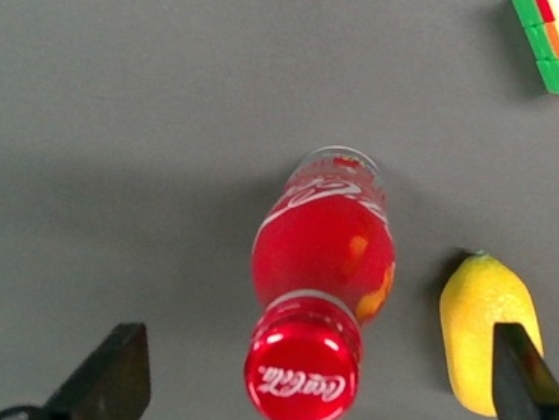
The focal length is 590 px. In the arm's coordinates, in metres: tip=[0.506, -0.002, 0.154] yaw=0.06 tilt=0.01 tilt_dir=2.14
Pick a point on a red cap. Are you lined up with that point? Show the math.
Red cap: at (302, 370)
Where the gripper would land: (314, 333)
Gap right in the picture ≈ -0.001 m
Gap up in the picture ≈ 0.000 m
Picture right, in the arm's axes = (cos(yaw), sin(yaw)) = (cos(0.06), sin(0.06)) = (0.998, 0.060)
Picture up, in the arm's axes = (-sin(yaw), cos(yaw)) = (-0.060, 0.998)
Move = gap right × picture right + gap up × picture up = -0.001 × (0.998, 0.060) + 0.000 × (-0.060, 0.998) = (-0.001, 0.000) m
New position = tip + move = (0.506, -0.002) + (-0.001, 0.000) = (0.505, -0.002) m
Length of the move = √((-0.001)² + 0.000²) = 0.001 m
Lined up (within 0.02 m)? 0.001 < 0.02, so yes
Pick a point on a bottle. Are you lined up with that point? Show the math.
Bottle: at (321, 267)
Where the gripper would land: (314, 333)
Gap right in the picture ≈ 0.002 m
Gap up in the picture ≈ 0.011 m
Picture right, in the arm's axes = (cos(yaw), sin(yaw)) = (cos(0.06), sin(0.06)) = (0.998, 0.060)
Picture up, in the arm's axes = (-sin(yaw), cos(yaw)) = (-0.060, 0.998)
Move = gap right × picture right + gap up × picture up = 0.002 × (0.998, 0.060) + 0.011 × (-0.060, 0.998) = (0.001, 0.011) m
New position = tip + move = (0.506, -0.002) + (0.001, 0.011) = (0.507, 0.009) m
Length of the move = √(0.001² + 0.011²) = 0.011 m
Lined up (within 0.02 m)? 0.011 < 0.02, so yes
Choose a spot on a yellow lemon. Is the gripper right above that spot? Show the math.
Yellow lemon: at (484, 294)
Where the gripper would land: (314, 333)
Gap right in the picture ≈ 0.073 m
Gap up in the picture ≈ -0.043 m (measured in the arm's xy plane; from this camera angle, the point appears above the landing spot)
Picture right, in the arm's axes = (cos(yaw), sin(yaw)) = (cos(0.06), sin(0.06)) = (0.998, 0.060)
Picture up, in the arm's axes = (-sin(yaw), cos(yaw)) = (-0.060, 0.998)
Move = gap right × picture right + gap up × picture up = 0.073 × (0.998, 0.060) + (-0.043) × (-0.060, 0.998) = (0.075, -0.039) m
New position = tip + move = (0.506, -0.002) + (0.075, -0.039) = (0.581, -0.041) m
Length of the move = √(0.075² + (-0.039)²) = 0.085 m
Lined up (within 0.02 m)? 0.085 ≥ 0.02, so no
